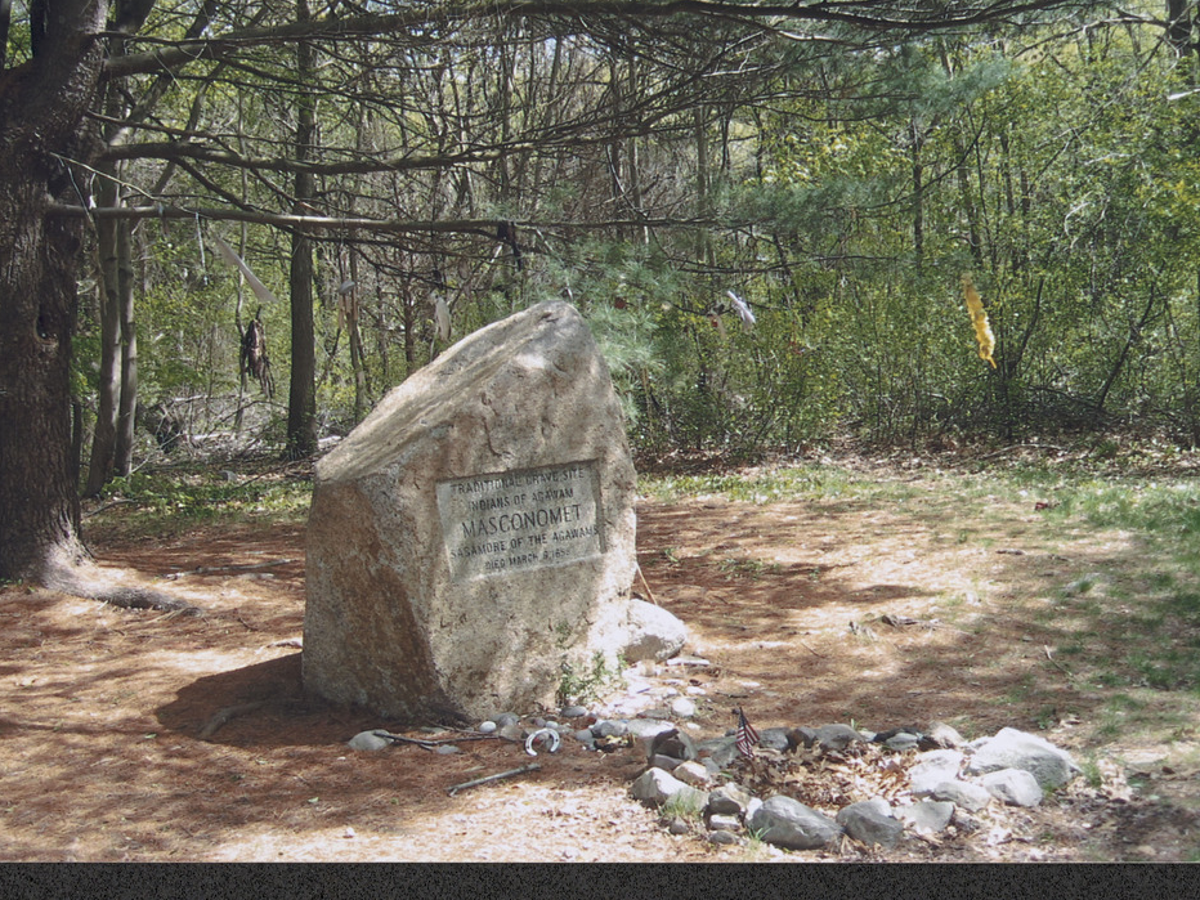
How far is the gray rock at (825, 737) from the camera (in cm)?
318.0
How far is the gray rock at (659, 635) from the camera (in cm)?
418.0
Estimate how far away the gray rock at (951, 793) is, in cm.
274.6
